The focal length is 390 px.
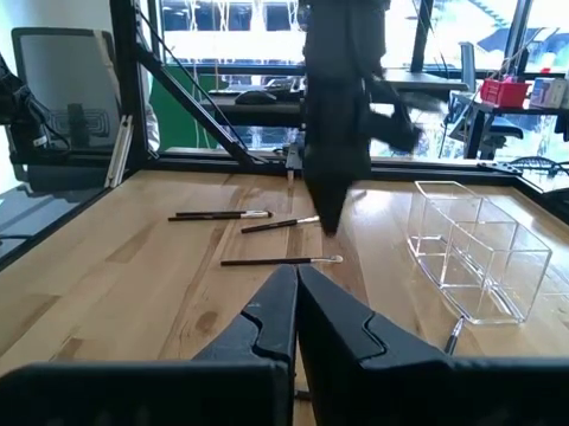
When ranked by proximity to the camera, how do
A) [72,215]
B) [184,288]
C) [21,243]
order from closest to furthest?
[184,288] → [21,243] → [72,215]

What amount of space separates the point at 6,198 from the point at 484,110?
3.229m

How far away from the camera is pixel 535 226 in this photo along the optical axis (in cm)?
56.8

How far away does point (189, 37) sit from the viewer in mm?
2856

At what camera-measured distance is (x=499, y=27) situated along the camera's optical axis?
300.8 cm

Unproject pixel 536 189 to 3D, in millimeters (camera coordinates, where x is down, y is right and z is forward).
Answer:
(-39, 421, 666)

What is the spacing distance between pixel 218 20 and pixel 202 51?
25.1 centimetres

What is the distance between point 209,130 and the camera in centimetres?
71.9

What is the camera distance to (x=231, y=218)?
0.554 metres

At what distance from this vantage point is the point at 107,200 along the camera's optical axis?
0.595 m

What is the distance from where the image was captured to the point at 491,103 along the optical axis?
2.353 meters

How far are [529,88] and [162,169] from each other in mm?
2322

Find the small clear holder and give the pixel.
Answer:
(471, 253)

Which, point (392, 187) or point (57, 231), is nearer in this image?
point (57, 231)

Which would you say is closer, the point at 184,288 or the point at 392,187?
the point at 184,288

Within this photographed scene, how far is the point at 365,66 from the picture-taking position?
28.1 centimetres

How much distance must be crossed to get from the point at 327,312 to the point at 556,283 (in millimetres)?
459

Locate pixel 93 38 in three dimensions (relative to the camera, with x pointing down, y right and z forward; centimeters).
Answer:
(-80.1, -87.8, 171.4)
